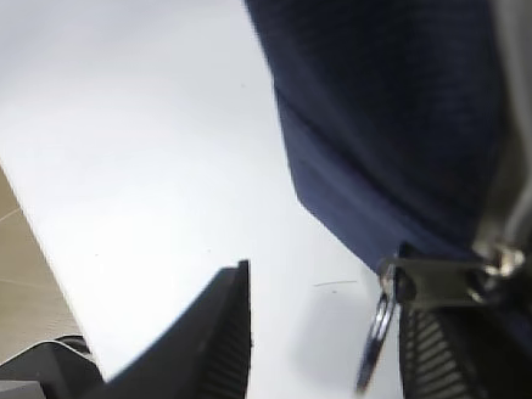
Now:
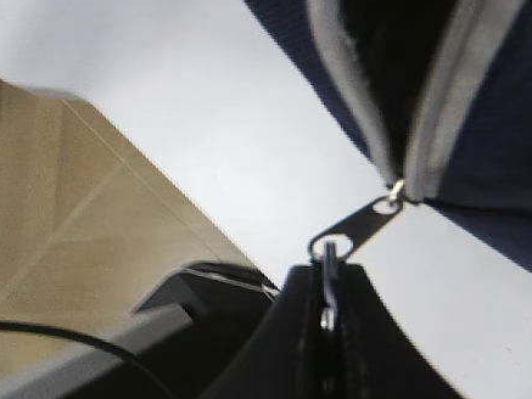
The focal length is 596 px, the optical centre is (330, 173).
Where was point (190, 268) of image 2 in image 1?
[63, 340]
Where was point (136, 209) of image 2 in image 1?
[31, 258]
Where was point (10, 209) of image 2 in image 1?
out of view
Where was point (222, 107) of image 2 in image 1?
[144, 162]
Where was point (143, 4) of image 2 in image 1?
[91, 18]
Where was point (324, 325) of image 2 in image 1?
on the gripper
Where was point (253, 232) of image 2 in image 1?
[129, 336]
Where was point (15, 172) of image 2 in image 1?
out of view
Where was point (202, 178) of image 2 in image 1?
[87, 243]
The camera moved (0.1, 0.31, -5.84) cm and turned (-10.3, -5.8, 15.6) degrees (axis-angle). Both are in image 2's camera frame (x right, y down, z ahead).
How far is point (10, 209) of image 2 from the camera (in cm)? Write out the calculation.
Match in image 1: out of view, so can't triangulate
Depth by eye ≈ 119.3 cm
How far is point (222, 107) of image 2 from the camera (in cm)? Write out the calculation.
Match in image 1: (144, 162)
Lens distortion: small
Without the rotation = (144, 162) rotated by (10.3, 5.8, -15.6) degrees = (195, 98)
Disparity in x = 195 - 222 = -27 px
Pixels from centre = 195 - 330 = -135 px
Depth = (focal length * move right - pixels from centre * move ahead) / disparity = (596 * 0.1 - (-135) * (-5.84)) / (-27) = (59.6 - 788.4) / (-27) = -728.8 / (-27) = 27.0 cm
